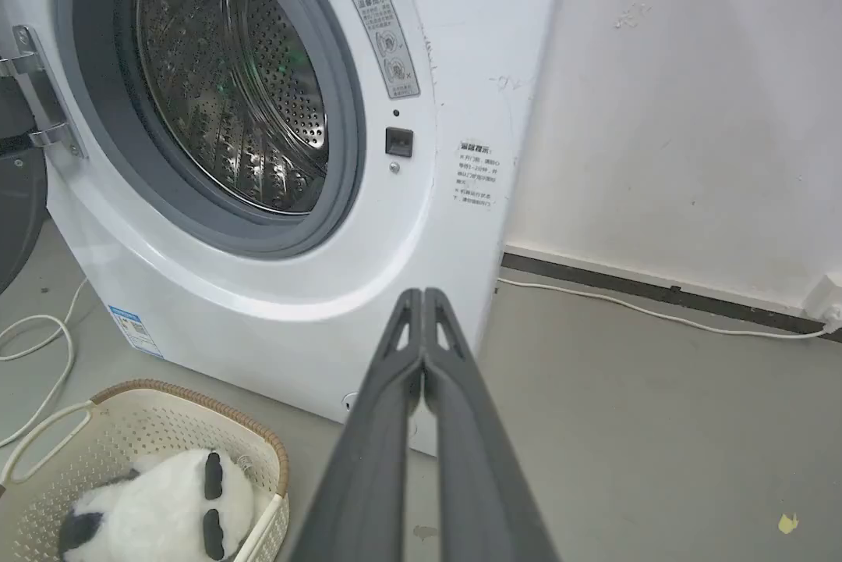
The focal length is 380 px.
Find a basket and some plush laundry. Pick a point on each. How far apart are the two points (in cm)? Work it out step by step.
Basket: pixel (151, 389), depth ≈ 49.7 cm
Plush laundry: pixel (166, 508), depth ≈ 40.7 cm
Gap across the image ≈ 13.0 cm
Depth gap = 49.7 - 40.7 = 9.0 cm
Straight-line distance = √(gap across the image² + depth gap²) = √(13.0² + 9.0²) = 15.8 cm
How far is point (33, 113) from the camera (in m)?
0.403
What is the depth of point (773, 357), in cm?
74.9
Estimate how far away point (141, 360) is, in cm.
70.8
